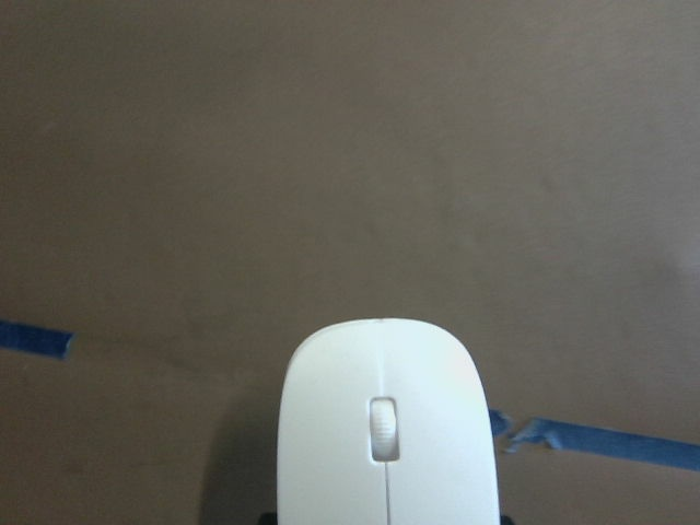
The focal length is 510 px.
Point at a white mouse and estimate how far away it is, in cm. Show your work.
Position in the image: (385, 442)
Edges: (279, 421), (488, 421)
Apparent span = 488 − 279 = 209 px
Physical span ≈ 4.9 cm
Depth = focal length × physical span / apparent span = 510 × 4.9 / 209 = 12.0 cm
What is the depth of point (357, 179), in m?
0.191
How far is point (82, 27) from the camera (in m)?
0.189
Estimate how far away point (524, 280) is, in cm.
19.2
